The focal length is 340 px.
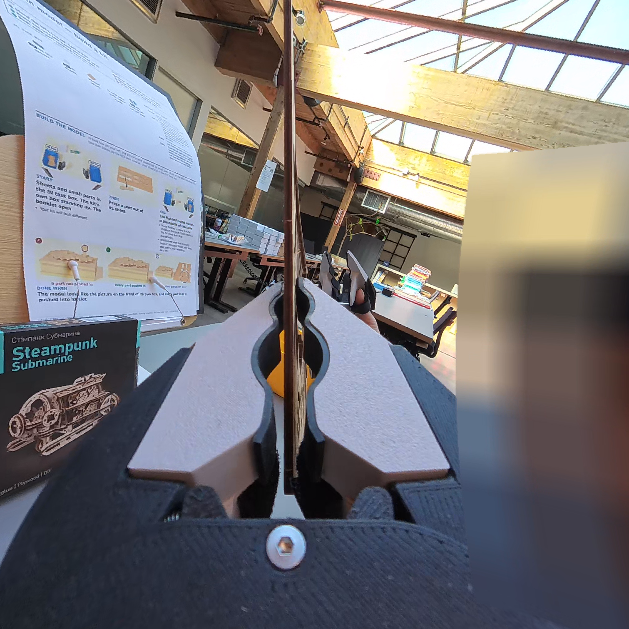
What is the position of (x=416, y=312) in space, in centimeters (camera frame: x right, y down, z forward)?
(87.5, -2.2, 296.5)

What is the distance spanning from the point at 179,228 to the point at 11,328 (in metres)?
0.31

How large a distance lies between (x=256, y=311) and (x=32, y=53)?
484 millimetres

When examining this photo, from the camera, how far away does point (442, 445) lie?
7.0 centimetres

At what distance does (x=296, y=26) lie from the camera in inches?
163.70

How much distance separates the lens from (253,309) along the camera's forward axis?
11.1 cm

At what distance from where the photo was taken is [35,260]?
1.193 ft

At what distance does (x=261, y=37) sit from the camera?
4651 millimetres

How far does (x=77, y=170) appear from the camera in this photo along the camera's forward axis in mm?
395

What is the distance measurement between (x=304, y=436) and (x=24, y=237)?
1.410ft

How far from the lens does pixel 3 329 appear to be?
301mm

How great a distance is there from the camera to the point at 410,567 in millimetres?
49

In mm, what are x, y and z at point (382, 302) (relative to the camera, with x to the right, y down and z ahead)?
(529, -98, 2663)

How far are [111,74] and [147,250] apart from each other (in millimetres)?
264

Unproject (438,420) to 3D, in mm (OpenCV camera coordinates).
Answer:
(27, 23, 76)

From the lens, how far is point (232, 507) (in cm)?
8.0

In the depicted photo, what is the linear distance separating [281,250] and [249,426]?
159.18 inches

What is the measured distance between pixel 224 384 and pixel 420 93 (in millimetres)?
5119
